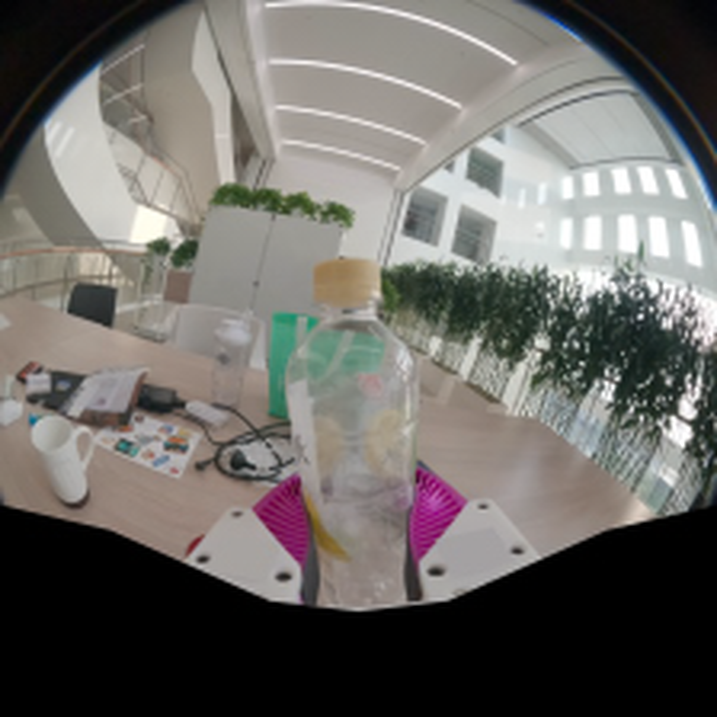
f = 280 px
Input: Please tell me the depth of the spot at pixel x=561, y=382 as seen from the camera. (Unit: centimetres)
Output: 199.3
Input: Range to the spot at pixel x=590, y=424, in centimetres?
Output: 184.6
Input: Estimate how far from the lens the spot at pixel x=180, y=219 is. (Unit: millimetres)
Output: 4689
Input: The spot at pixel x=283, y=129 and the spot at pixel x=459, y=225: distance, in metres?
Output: 5.599
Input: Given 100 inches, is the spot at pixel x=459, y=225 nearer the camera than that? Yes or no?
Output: no
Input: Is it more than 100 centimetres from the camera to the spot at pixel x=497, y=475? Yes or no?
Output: no
